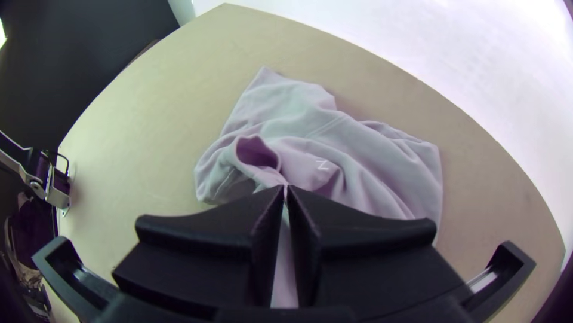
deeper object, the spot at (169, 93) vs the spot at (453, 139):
spot at (169, 93)
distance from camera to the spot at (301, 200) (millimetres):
75
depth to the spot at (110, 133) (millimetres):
306
